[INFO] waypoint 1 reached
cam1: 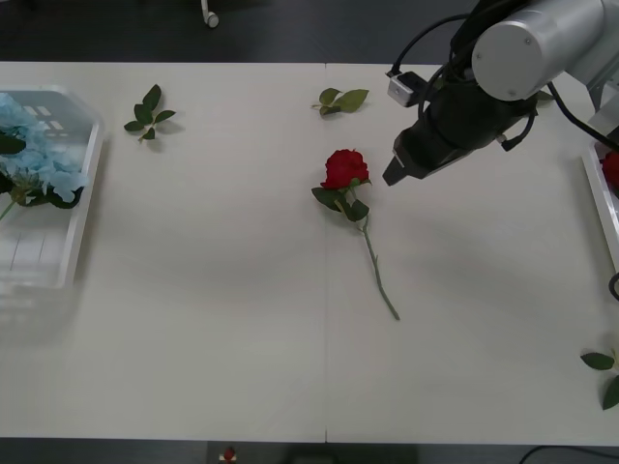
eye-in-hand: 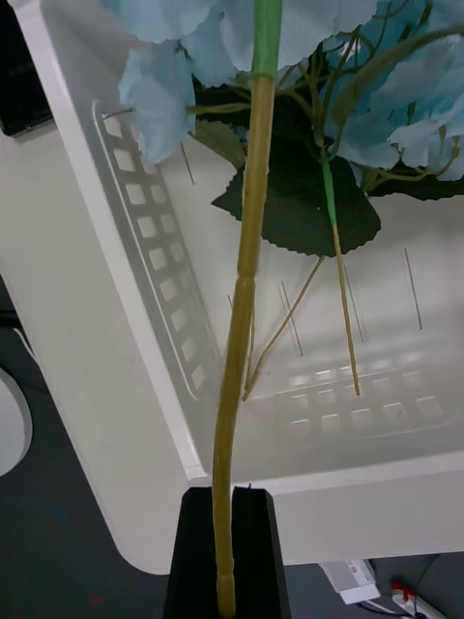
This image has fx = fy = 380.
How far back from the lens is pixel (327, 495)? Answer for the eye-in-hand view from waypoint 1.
around 406 mm

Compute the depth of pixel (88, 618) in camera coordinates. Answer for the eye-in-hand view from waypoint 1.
around 1595 mm

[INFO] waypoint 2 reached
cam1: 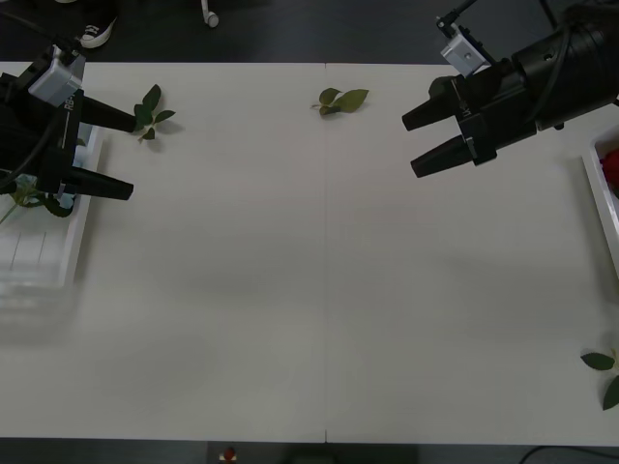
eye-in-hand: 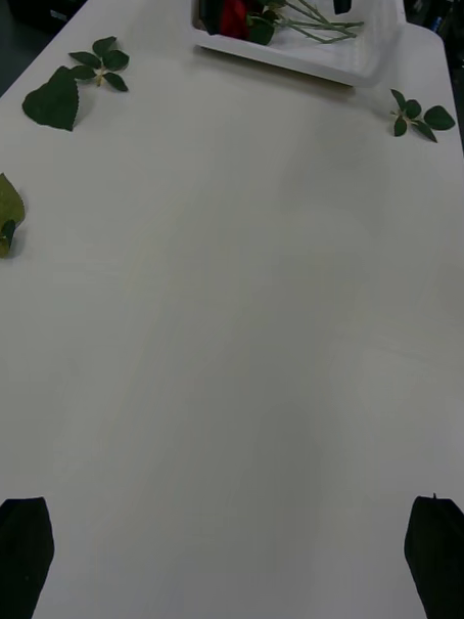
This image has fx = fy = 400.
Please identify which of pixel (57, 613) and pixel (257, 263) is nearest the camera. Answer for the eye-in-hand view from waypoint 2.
pixel (57, 613)

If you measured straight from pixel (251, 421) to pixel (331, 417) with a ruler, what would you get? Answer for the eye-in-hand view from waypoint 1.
around 72 mm

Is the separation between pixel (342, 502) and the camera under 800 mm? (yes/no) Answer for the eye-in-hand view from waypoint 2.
yes

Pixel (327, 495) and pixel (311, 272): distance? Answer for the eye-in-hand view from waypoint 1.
around 245 mm

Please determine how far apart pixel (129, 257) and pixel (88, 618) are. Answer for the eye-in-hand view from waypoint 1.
around 1975 mm

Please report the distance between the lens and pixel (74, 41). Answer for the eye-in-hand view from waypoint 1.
around 243 mm

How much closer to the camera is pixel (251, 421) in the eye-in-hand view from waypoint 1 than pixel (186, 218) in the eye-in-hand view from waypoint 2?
175 mm

